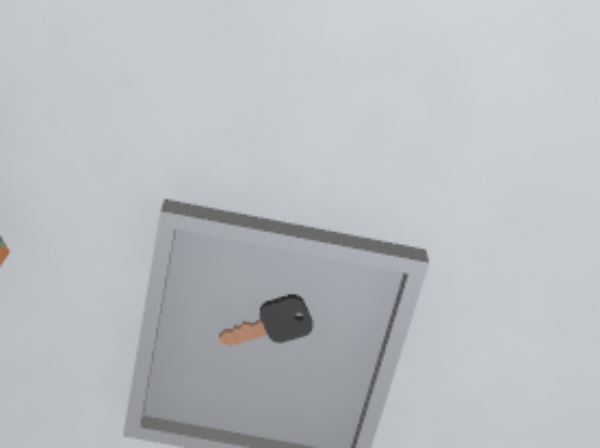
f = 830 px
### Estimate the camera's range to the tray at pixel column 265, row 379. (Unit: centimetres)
38.3 centimetres

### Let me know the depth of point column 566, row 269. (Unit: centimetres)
35.7 centimetres

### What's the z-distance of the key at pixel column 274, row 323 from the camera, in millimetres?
364 millimetres

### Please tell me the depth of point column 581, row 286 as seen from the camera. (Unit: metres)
0.361 metres

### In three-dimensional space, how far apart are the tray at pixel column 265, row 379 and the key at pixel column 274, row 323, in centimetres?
3.3 centimetres

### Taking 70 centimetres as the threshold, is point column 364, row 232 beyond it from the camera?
no

